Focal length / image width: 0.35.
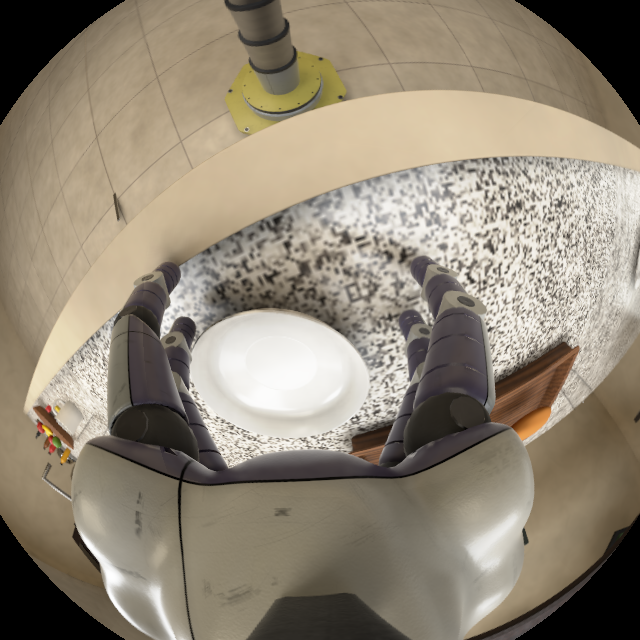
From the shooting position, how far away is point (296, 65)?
439mm

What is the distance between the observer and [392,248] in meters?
0.205

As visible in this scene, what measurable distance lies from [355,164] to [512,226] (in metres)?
0.209

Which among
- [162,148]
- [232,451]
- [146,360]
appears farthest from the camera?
[162,148]

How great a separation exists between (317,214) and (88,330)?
1.192 ft

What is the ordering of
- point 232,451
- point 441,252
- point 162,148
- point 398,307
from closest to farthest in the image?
point 441,252
point 398,307
point 232,451
point 162,148

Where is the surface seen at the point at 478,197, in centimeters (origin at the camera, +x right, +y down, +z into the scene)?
(16.8, -13.0, 17.3)

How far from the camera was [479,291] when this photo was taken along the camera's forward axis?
0.229 metres

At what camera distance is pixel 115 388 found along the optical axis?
0.051m

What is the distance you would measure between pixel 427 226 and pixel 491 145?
0.370 feet

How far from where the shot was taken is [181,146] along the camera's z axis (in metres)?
0.799

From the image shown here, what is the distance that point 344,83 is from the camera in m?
0.676

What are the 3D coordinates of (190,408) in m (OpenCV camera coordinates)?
(-0.081, 0.055, 0.117)

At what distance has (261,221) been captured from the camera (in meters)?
0.190

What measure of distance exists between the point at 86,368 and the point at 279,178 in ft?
1.790

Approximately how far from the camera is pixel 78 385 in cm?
33.1

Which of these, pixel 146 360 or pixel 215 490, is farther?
pixel 146 360

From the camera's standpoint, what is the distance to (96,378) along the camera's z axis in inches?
12.12

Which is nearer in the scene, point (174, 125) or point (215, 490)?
point (215, 490)

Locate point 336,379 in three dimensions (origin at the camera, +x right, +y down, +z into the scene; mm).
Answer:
(20, 73, 272)

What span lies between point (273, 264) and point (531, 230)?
0.326 meters

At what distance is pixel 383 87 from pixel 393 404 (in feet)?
4.541
